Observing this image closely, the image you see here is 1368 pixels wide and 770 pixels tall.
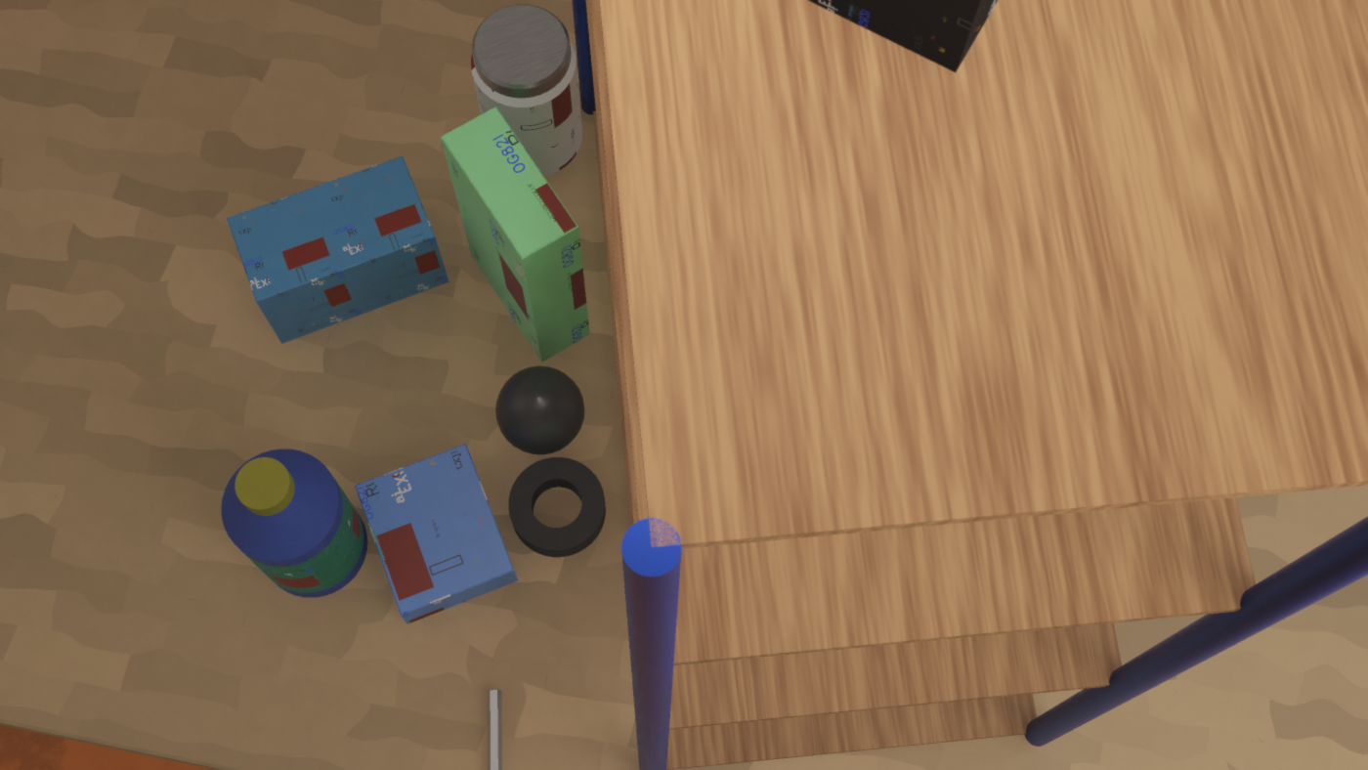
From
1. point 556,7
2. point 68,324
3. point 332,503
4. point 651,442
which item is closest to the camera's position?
point 651,442

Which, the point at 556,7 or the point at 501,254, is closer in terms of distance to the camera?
the point at 501,254

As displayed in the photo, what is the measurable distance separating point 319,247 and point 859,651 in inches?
17.14

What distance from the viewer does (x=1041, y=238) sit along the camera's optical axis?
45.5cm

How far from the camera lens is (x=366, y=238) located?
0.988 metres

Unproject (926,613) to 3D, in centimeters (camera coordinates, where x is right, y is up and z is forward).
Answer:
(9.4, -8.8, 60.5)

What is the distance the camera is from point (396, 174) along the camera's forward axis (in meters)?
1.004

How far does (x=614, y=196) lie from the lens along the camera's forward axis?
66.3cm

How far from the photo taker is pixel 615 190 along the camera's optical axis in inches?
26.16

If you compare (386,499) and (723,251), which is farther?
(386,499)

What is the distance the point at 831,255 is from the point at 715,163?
0.145ft

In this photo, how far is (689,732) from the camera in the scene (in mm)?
954

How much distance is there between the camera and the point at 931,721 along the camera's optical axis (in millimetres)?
959

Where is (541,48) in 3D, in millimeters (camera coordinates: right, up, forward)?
(-89, 212, 982)

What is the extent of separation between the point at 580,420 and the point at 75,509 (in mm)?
329

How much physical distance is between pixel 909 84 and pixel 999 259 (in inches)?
2.44

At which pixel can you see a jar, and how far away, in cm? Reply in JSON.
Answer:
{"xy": [530, 81], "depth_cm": 97.4}

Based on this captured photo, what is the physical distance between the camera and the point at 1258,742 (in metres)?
0.963
